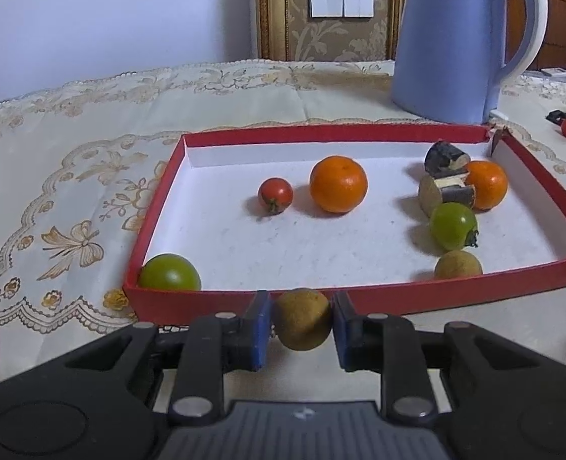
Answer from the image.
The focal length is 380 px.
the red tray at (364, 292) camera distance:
19 cm
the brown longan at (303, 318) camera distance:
14 cm
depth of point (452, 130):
33 cm
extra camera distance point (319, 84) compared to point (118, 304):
31 cm
